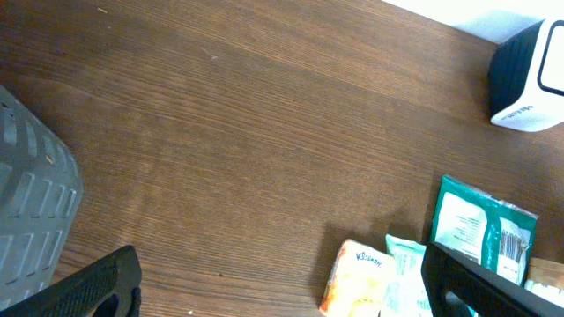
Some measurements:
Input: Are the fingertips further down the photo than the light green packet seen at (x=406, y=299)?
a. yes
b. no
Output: b
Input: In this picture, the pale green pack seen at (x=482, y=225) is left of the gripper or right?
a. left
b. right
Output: b
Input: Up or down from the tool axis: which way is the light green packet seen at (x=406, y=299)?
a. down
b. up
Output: a
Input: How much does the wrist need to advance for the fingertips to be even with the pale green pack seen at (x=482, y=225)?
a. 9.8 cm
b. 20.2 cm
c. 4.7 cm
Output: b
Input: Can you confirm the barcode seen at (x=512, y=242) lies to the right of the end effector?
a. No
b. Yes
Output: b
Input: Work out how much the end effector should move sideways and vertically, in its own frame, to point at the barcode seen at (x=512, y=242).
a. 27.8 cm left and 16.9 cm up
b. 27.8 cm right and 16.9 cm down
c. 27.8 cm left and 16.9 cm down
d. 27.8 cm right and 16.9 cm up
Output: b
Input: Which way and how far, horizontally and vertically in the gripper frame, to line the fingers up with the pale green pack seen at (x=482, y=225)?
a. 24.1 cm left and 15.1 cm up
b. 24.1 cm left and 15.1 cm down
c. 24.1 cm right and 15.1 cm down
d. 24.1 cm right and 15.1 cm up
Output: c
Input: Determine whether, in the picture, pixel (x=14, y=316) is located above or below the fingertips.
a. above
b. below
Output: b
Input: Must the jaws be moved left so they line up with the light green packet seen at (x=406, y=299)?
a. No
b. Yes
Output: a
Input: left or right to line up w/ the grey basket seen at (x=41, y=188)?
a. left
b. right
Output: a
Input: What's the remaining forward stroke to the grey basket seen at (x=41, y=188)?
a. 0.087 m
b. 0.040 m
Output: a
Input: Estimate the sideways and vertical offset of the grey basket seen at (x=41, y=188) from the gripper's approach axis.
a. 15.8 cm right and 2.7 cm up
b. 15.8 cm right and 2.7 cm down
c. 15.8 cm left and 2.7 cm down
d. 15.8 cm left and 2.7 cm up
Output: c
